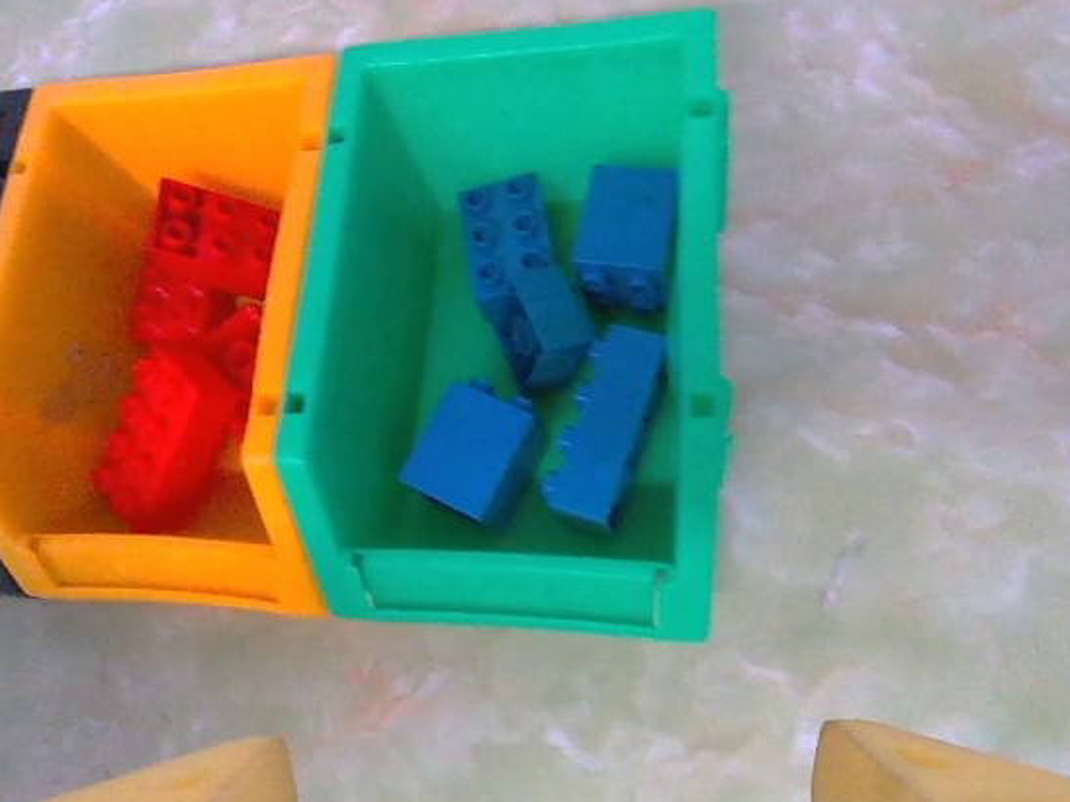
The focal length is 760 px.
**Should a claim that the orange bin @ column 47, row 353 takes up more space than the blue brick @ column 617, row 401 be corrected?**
no

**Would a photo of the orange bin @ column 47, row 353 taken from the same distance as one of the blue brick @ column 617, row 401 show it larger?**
yes

